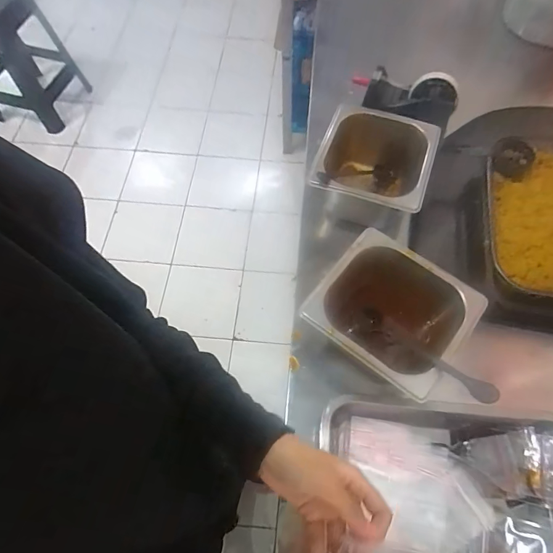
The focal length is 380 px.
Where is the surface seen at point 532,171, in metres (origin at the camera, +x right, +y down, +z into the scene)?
(0.420, -0.169, 0.617)

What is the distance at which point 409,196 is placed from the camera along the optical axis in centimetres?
52.9

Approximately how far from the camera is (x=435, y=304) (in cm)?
48.9

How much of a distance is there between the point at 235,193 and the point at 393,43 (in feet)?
2.77

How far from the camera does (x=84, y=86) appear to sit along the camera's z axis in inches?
78.06

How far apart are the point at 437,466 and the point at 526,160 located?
0.51 m

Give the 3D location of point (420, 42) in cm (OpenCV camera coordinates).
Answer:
(50.2, -80.4, 135.7)

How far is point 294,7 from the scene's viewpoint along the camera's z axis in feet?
4.74

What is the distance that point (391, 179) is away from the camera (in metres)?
0.66

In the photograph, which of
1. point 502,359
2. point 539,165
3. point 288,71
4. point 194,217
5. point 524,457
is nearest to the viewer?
point 524,457

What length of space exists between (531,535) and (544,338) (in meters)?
0.26

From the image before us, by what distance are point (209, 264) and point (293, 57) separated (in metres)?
0.87

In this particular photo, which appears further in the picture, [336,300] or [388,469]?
[336,300]

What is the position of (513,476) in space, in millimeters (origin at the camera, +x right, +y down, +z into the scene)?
(285, 241, 424)

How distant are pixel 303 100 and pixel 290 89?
7.0cm

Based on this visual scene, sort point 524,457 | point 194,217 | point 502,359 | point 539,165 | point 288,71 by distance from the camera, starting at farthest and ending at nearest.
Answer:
point 194,217 > point 288,71 > point 539,165 > point 502,359 > point 524,457

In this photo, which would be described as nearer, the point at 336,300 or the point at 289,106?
the point at 336,300

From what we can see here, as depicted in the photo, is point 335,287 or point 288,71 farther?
point 288,71

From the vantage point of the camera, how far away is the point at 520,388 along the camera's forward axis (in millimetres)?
513

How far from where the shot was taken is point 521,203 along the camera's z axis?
0.58m

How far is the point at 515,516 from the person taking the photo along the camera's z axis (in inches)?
16.15

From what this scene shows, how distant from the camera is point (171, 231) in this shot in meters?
1.67

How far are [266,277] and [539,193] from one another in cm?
102.6
